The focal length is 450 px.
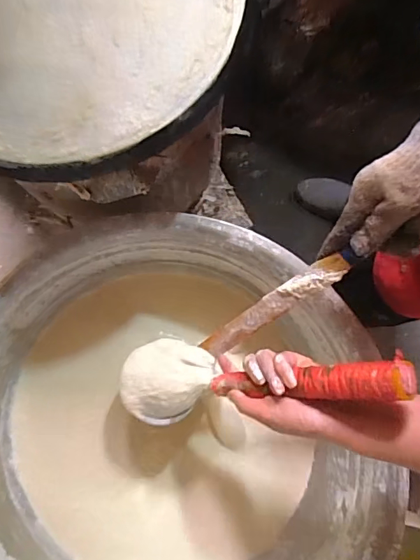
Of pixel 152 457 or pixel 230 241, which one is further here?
pixel 152 457

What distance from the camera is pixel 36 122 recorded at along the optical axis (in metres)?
0.43

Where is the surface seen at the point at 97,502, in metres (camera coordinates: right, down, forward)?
(-0.175, 0.335, 0.698)

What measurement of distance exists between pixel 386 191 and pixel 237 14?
0.773 feet

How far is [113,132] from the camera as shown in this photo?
0.43 m

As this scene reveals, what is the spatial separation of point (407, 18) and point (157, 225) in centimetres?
119.7

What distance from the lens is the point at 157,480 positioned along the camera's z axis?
71.8cm

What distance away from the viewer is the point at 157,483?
2.358ft

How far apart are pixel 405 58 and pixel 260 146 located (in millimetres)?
511

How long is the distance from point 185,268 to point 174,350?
0.513ft

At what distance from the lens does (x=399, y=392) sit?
0.38 meters

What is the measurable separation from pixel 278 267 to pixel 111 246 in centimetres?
22.3

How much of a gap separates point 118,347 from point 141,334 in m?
0.04

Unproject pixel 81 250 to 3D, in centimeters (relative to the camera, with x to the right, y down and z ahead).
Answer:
(-17.2, -4.2, 58.7)

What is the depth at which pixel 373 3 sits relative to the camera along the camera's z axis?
4.132 feet

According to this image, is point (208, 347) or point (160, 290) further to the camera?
point (160, 290)

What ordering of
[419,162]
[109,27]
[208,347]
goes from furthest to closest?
[208,347], [109,27], [419,162]

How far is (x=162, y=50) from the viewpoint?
1.426ft

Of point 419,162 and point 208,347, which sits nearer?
point 419,162

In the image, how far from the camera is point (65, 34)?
17.00 inches

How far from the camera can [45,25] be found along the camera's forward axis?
43.1 cm

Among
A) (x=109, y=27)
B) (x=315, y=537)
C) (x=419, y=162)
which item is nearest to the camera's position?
(x=419, y=162)

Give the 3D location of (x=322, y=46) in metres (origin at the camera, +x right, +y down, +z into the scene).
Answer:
(0.325, -0.694, 1.314)
